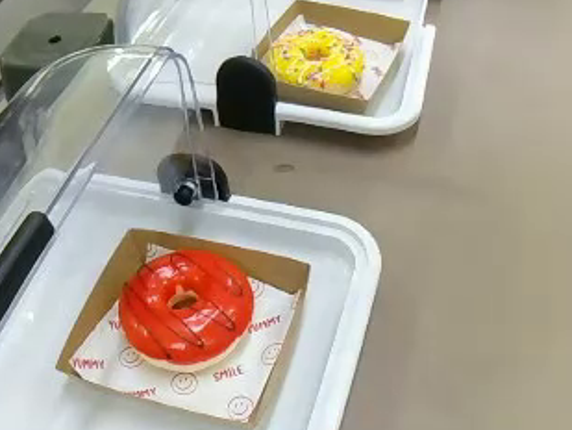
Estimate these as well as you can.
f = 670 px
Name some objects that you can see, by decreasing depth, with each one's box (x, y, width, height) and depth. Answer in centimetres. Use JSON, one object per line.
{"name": "brown cardboard box", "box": [255, 0, 156, 113], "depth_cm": 66.1}
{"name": "yellow frosted donut", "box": [267, 28, 98, 67], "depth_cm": 62.0}
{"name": "brown cardboard box", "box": [56, 228, 253, 200], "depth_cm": 47.6}
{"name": "red frosted donut", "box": [118, 250, 136, 121], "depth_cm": 44.5}

